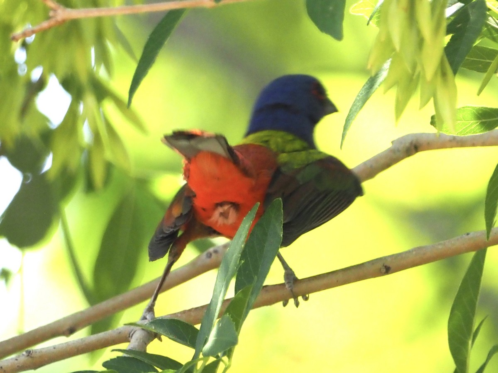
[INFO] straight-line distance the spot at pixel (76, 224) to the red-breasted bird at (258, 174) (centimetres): 14.6
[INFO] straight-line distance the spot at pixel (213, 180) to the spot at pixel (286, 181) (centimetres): 3.6
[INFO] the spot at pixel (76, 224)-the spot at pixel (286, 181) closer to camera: spot at pixel (286, 181)
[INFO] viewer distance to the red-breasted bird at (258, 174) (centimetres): 41.9
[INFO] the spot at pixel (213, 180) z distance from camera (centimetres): 40.5
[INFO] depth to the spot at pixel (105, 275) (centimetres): 48.2
